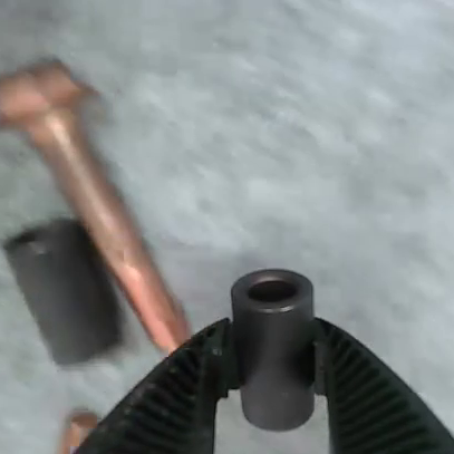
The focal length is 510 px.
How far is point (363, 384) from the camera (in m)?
0.103
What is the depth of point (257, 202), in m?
0.130
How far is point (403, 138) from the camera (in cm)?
12.4
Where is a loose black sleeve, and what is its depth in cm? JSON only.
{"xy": [63, 293], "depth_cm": 12.1}
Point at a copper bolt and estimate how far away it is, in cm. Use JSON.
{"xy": [92, 201], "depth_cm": 11.7}
